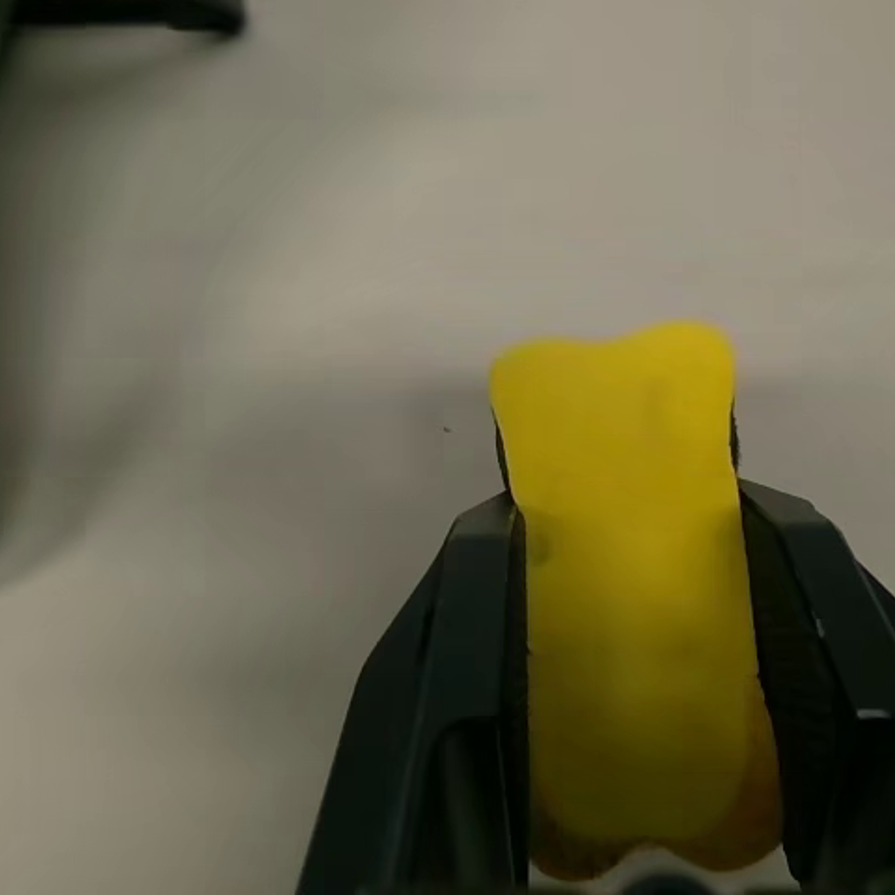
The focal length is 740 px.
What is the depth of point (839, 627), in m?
0.067
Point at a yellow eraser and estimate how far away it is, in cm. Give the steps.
Pixel: (629, 599)
Edges: (608, 340), (662, 842)
Size in pixels = sqrt((662 - 608)^2 + (842 - 340)^2) = 505 px
True size: about 6.5 cm
Distance = focal length * true size / size in pixels = 740 * 6.5 / 505 = 9.5 cm
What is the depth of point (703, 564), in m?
0.088
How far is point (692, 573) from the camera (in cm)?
8.7
